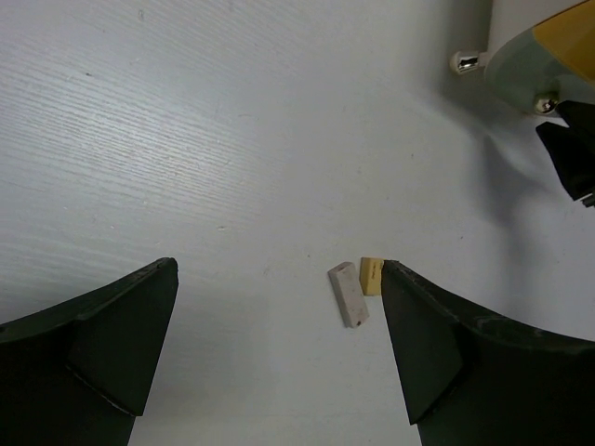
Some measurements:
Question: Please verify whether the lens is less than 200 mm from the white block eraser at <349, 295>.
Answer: No.

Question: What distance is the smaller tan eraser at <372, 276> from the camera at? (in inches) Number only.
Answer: 12.5

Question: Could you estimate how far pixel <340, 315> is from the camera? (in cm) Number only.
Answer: 31.5

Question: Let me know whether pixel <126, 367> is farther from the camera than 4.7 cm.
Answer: Yes.

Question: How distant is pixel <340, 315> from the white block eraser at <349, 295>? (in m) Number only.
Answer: 0.021

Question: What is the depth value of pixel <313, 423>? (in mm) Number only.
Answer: 305

